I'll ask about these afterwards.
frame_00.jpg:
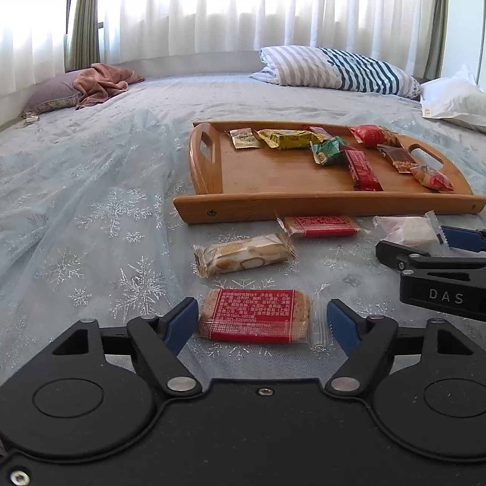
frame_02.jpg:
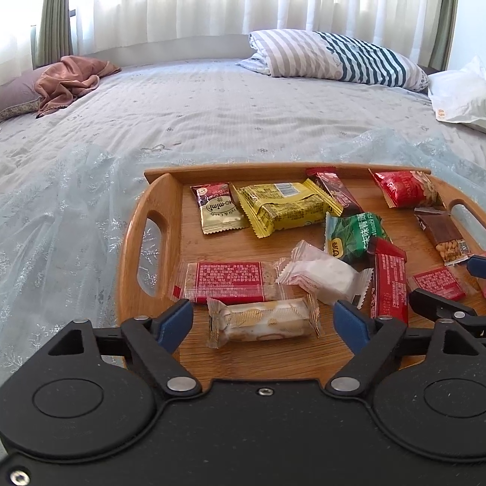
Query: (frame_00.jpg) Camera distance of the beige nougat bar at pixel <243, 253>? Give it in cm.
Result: ~19.2 cm
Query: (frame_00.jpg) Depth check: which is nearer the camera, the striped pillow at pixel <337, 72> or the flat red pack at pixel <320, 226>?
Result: the flat red pack
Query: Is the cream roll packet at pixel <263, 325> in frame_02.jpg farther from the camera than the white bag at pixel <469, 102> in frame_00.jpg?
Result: no
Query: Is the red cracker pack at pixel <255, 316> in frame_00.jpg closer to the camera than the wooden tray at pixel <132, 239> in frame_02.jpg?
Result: yes
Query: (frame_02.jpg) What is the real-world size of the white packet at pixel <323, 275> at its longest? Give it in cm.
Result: ~5.4 cm
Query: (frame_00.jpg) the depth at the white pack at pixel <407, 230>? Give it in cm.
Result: ~21.7 cm
